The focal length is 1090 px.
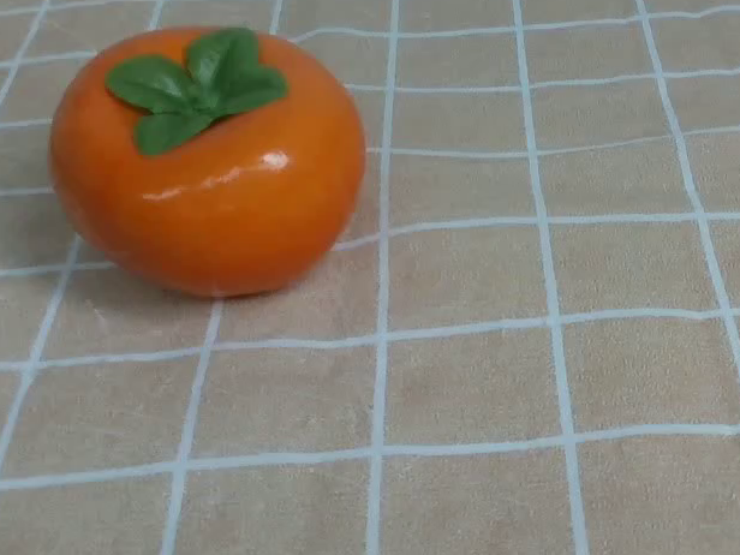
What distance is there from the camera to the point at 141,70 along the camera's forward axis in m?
0.307

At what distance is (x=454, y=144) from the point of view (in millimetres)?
379

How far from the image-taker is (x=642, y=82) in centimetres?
39.0

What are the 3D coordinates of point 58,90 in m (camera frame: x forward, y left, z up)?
(0.436, 0.119, 0.072)

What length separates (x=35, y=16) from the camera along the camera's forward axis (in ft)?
1.577

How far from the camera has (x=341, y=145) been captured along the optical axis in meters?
0.312

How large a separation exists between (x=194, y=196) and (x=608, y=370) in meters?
0.121

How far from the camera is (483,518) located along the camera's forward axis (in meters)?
0.271

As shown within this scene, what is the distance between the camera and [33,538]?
0.943 ft

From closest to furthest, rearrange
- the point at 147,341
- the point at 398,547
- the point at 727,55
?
the point at 398,547
the point at 147,341
the point at 727,55

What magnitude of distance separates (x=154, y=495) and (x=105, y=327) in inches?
2.62

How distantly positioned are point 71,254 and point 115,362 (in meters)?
0.054

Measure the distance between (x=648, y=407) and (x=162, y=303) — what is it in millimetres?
150

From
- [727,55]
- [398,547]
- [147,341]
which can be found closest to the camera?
[398,547]

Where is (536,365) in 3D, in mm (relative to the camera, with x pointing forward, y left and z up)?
(303, -46, -25)

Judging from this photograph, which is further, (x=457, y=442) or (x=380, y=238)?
(x=380, y=238)

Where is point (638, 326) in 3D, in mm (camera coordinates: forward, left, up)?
(307, -77, -14)

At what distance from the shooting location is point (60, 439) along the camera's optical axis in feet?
1.013

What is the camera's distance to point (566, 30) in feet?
1.388

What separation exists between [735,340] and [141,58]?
184mm

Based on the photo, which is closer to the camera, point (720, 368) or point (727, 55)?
point (720, 368)

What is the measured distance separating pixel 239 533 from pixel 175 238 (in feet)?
0.259
